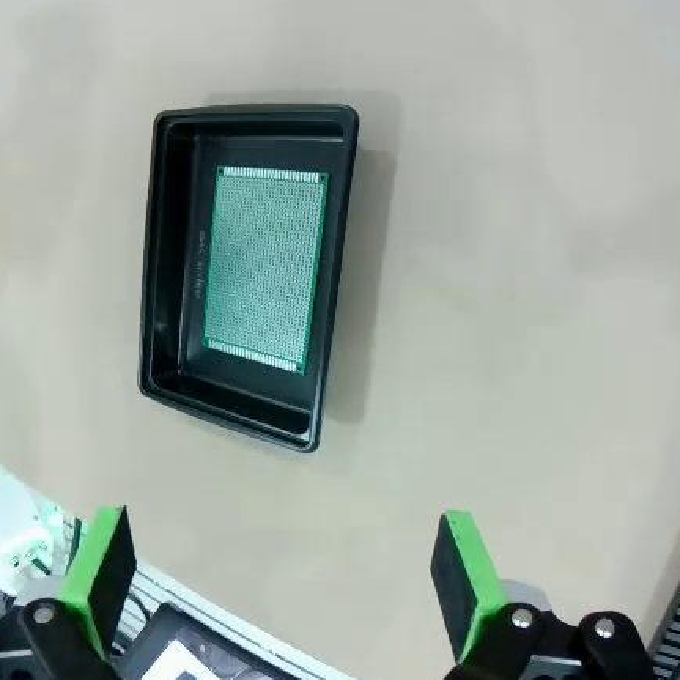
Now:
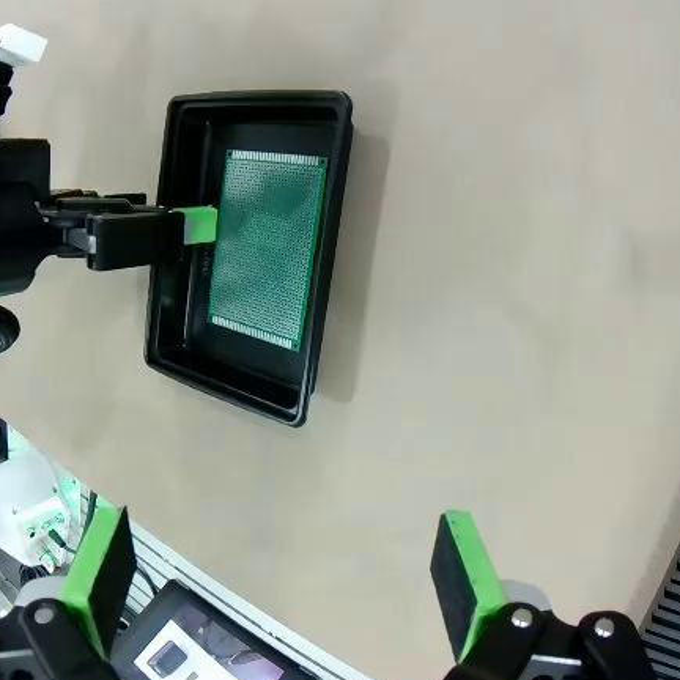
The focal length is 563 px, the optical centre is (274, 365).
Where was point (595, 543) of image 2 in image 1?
[614, 549]
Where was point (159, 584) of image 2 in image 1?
[152, 609]
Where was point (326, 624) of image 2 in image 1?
[342, 644]
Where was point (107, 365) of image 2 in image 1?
[94, 393]
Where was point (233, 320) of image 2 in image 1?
[232, 343]
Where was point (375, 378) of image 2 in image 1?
[386, 398]
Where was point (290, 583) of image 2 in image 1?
[302, 606]
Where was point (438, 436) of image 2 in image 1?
[454, 454]
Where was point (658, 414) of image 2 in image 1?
[673, 421]
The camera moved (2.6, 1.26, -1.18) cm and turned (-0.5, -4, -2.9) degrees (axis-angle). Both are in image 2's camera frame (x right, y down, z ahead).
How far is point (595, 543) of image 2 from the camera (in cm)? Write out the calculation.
In image 1: (614, 549)
Lens distortion: too large to triangulate
Estimated depth ≈ 25.3 cm
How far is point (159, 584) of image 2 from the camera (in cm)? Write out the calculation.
In image 1: (152, 609)
Lens distortion: too large to triangulate
Estimated depth ≈ 74.1 cm
